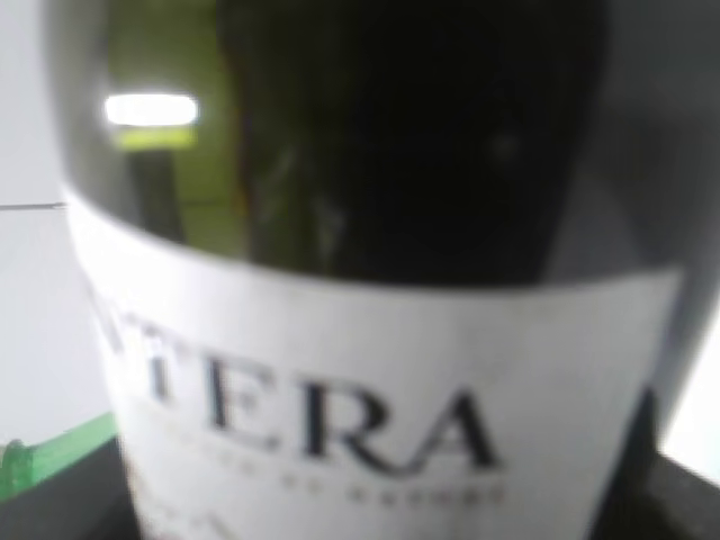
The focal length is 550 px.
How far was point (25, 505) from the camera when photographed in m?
0.067

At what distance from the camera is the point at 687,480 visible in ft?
0.239

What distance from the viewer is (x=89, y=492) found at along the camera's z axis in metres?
0.071

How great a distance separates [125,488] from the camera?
72mm

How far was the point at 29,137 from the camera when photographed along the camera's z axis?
37.5cm
